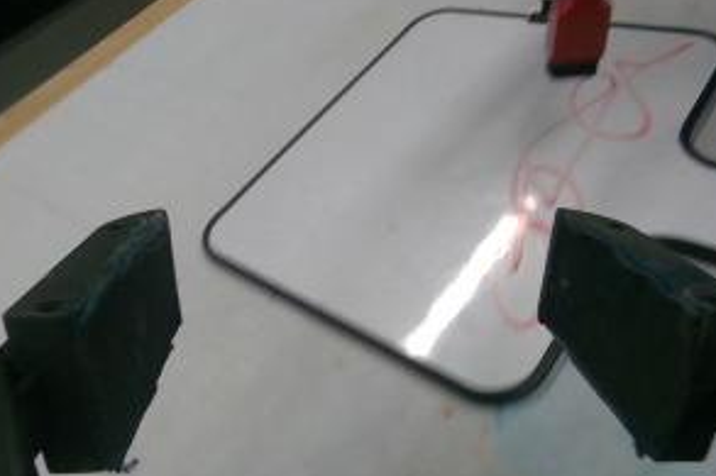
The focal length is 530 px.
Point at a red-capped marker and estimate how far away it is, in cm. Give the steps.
Location: (582, 8)
Edges: (548, 30), (607, 30)
Size in the image = 607 - 548 = 59 px
Real size ≈ 2.5 cm
Distance from the camera = focal length · real size / size in the image = 530 · 2.5 / 59 = 22.5 cm
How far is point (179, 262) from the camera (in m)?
0.240
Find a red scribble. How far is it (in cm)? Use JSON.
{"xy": [546, 186], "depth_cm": 20.5}
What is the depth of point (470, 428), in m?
0.160
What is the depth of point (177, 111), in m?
0.327
